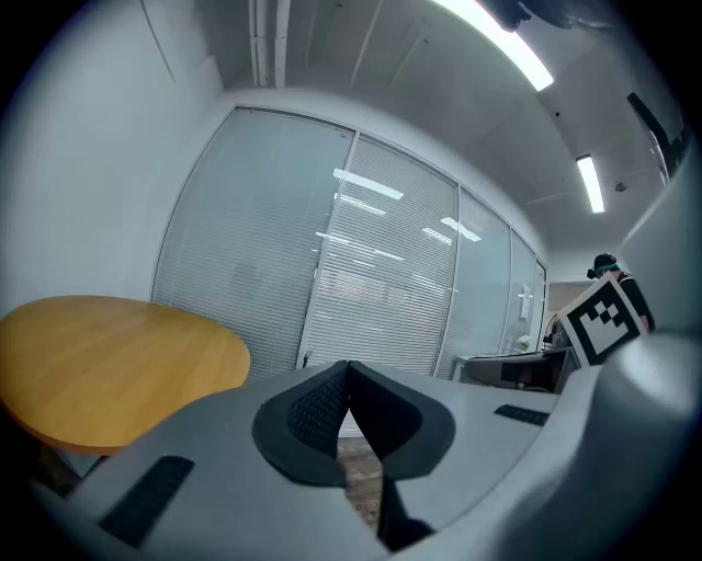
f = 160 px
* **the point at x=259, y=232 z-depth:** 85.9cm
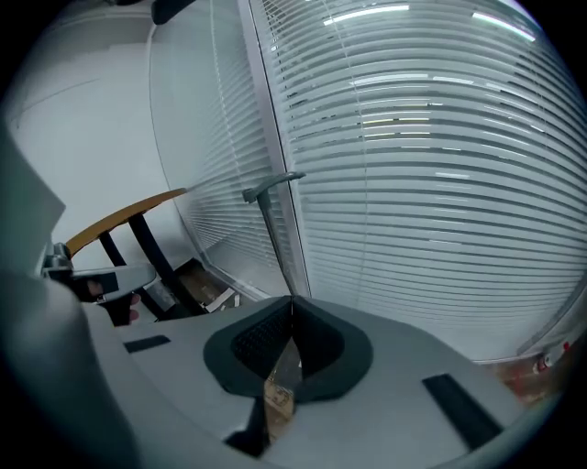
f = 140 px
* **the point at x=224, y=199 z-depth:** 49.7cm
